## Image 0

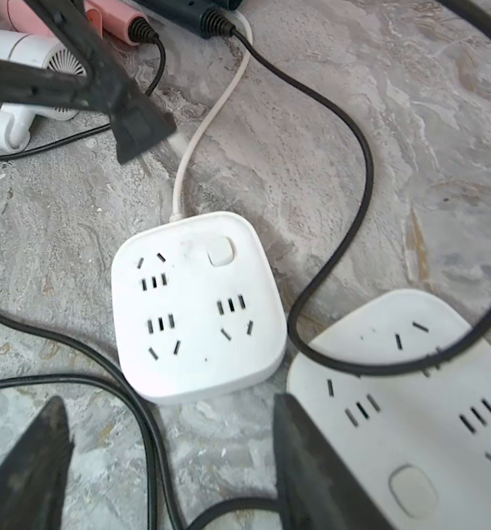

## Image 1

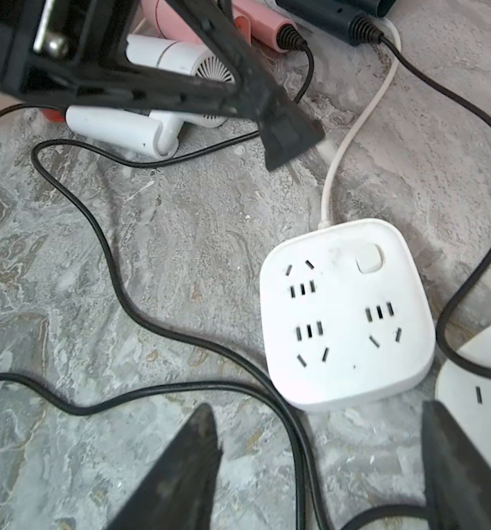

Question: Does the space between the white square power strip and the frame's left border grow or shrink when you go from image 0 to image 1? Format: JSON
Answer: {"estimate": "grow"}

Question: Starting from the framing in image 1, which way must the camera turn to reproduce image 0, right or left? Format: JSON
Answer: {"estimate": "right"}

